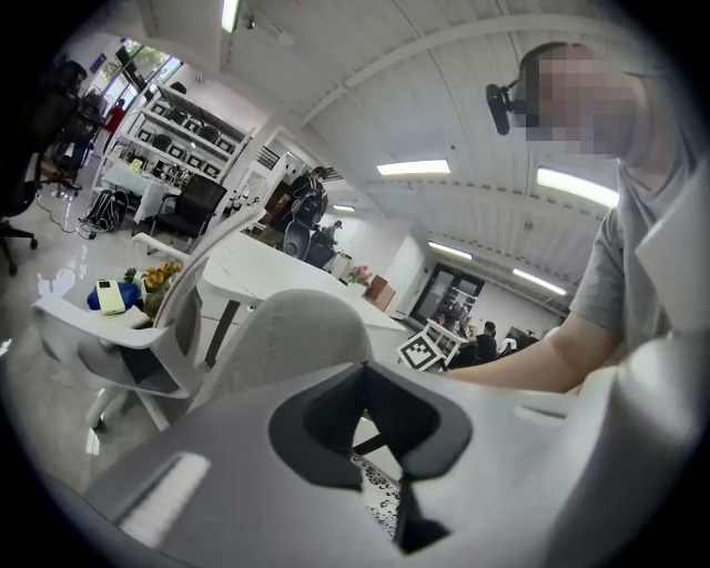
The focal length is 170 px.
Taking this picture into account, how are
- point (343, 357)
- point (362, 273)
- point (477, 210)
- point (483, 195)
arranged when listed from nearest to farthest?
point (343, 357) < point (362, 273) < point (483, 195) < point (477, 210)

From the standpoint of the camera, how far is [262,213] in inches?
11.72

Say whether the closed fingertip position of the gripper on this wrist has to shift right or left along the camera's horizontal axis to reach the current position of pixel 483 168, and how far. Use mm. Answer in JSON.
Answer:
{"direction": "right", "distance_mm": 1651}

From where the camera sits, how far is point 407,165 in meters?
1.95

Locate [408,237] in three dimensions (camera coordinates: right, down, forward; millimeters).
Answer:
(1314, -1146, 4151)

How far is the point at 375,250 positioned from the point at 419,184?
2090 mm

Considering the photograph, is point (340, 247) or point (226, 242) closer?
point (226, 242)

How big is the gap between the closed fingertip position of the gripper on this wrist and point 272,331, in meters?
0.19

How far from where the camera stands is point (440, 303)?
477.1 centimetres

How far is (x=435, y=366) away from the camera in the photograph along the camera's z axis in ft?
0.92

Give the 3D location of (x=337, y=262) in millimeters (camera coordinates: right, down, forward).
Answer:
(-613, -605, 5040)

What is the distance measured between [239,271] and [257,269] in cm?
9.6

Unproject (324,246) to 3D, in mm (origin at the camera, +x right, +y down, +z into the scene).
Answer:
(-486, -515, 2374)

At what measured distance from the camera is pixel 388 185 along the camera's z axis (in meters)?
3.21

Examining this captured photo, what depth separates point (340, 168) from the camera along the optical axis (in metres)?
3.26

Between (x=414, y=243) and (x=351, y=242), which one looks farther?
(x=351, y=242)

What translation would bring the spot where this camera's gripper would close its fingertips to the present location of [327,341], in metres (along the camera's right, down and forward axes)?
(-0.068, 0.065, 0.211)

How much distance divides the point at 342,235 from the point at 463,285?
13.303 feet

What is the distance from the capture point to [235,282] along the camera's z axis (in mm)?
250

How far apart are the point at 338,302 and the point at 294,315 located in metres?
0.11

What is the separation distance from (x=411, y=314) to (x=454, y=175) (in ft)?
13.52

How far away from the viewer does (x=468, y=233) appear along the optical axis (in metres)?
3.37

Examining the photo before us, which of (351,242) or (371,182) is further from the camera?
(351,242)

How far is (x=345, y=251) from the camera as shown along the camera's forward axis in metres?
5.09

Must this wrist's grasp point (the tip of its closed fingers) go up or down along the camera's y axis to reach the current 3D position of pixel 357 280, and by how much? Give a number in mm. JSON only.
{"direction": "up", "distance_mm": 63}

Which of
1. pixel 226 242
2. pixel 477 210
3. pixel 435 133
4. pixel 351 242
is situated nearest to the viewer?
pixel 226 242

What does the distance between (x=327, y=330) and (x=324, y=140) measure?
3915 millimetres
